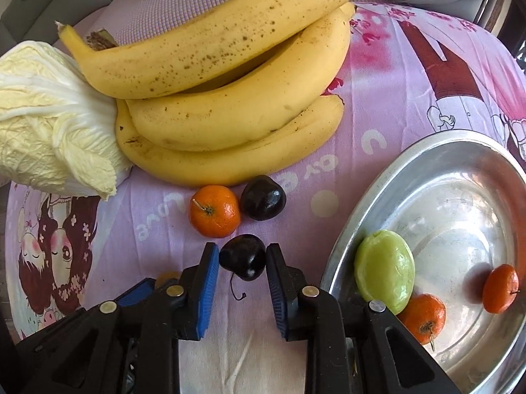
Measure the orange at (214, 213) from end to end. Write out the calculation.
Actual size ≈ 3.5 cm
Edge pixels: (214, 185), (214, 237)
Size in the image = 237 − 185 = 52 px
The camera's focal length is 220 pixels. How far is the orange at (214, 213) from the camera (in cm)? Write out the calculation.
Distance from the camera = focal length × actual size ÷ size in the image = 220 × 3.5 ÷ 52 = 14.8 cm
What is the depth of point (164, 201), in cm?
17.8
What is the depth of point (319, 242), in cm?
13.9
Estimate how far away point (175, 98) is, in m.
0.121
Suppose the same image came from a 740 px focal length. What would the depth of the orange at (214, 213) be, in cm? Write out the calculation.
Distance from the camera = focal length × actual size ÷ size in the image = 740 × 3.5 ÷ 52 = 49.8 cm
